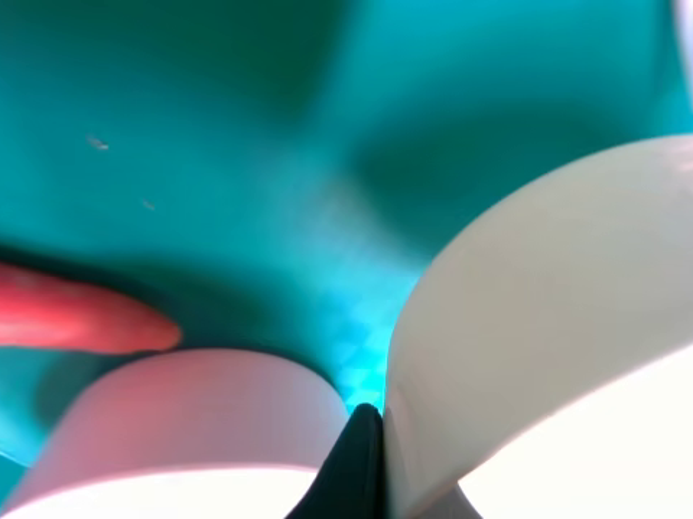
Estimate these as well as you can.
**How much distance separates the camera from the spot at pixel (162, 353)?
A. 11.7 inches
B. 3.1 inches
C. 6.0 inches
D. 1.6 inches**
C

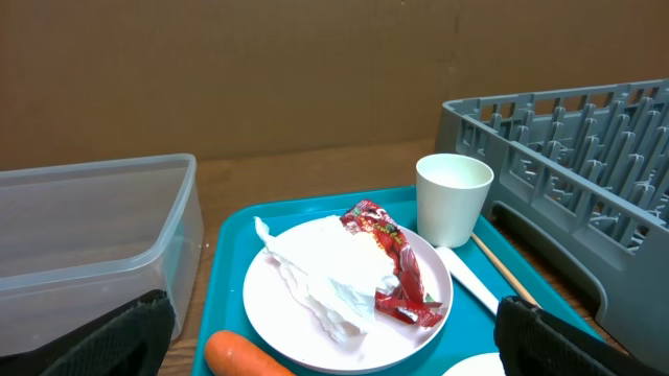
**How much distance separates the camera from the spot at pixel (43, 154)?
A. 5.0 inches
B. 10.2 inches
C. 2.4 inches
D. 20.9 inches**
D

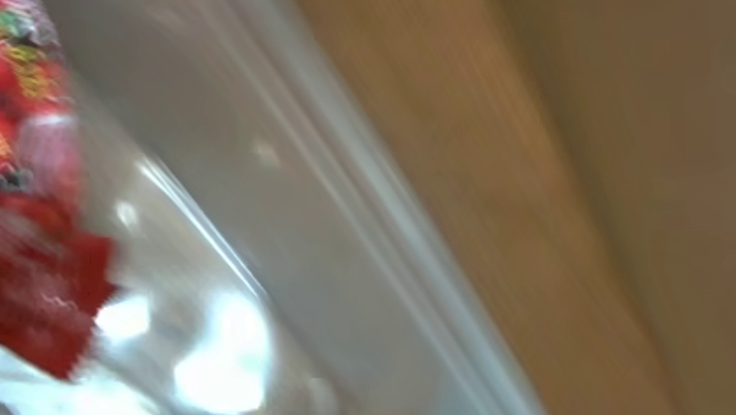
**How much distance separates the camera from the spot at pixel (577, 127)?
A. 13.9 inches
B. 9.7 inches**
A

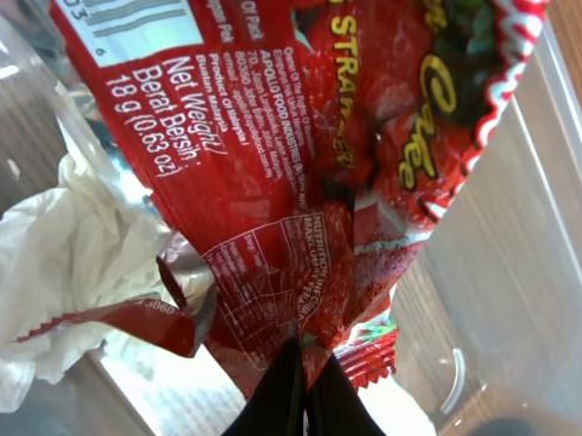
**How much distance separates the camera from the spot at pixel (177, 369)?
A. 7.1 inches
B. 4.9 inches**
A

